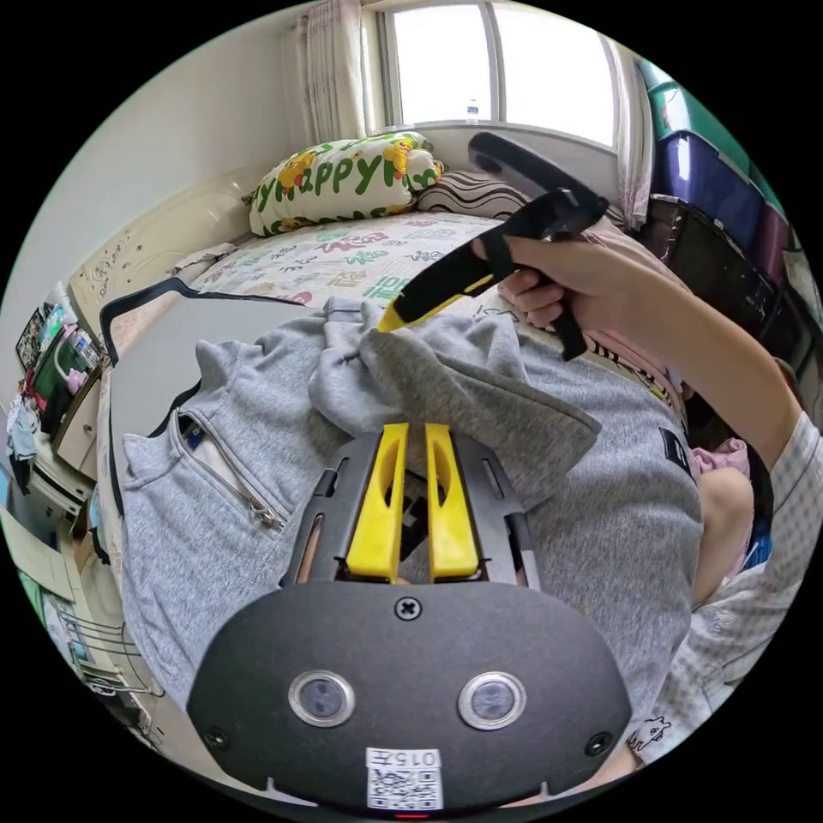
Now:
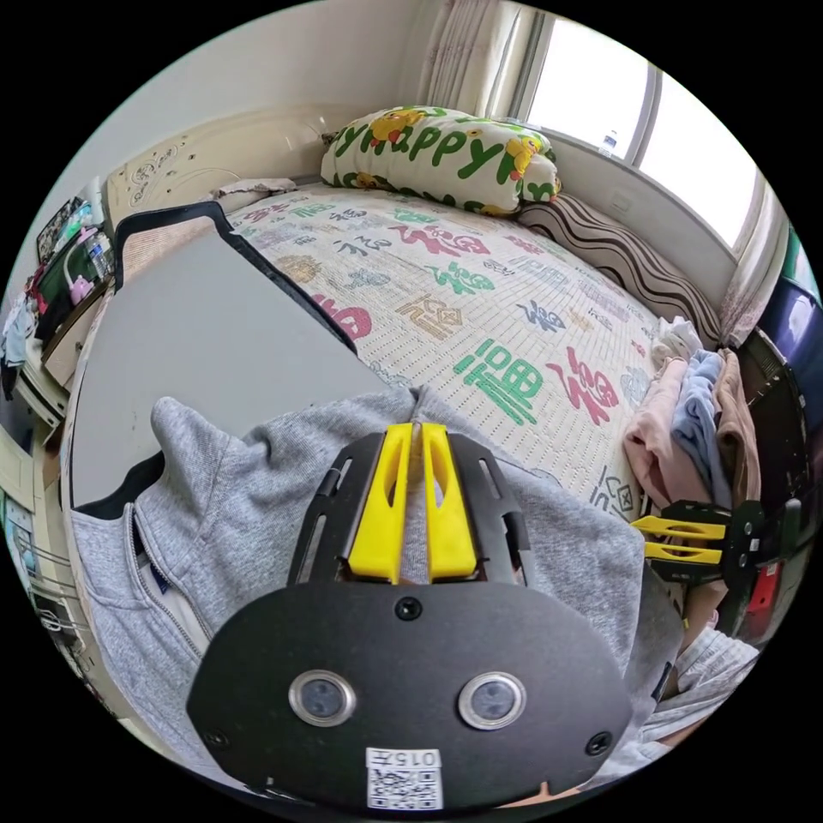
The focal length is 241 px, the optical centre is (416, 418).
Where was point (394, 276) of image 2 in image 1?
[322, 271]
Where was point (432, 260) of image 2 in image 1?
[345, 254]
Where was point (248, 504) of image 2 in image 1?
[254, 369]
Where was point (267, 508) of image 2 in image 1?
[264, 366]
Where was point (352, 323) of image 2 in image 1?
[300, 299]
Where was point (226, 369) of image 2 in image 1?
[232, 339]
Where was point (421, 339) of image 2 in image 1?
[342, 290]
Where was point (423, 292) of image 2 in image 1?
[341, 272]
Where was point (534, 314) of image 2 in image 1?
[419, 256]
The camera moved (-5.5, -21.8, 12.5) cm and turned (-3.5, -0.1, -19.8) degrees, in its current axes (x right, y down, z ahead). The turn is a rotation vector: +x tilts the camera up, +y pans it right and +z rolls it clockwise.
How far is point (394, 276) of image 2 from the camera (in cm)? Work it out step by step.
Same point in image 1: (322, 271)
Lens distortion: too large to triangulate
Estimated depth ~ 35.9 cm
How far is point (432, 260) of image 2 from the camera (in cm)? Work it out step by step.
Same point in image 1: (345, 254)
Lens distortion: too large to triangulate
Estimated depth ~ 40.5 cm
